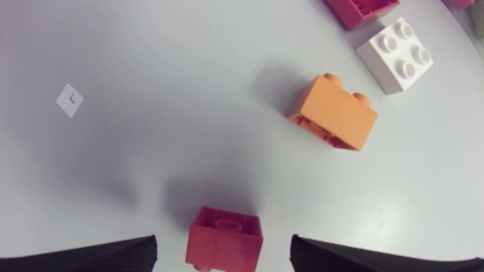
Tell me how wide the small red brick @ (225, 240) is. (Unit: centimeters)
Approximately 3.1 centimeters.

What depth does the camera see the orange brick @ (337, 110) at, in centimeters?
Roughly 9.9 centimeters.

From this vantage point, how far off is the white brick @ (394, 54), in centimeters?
That's 10.3 centimeters.

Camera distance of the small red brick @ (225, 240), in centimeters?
It's roughly 10.8 centimeters from the lens.

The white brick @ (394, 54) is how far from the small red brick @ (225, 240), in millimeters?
About 123 millimeters.

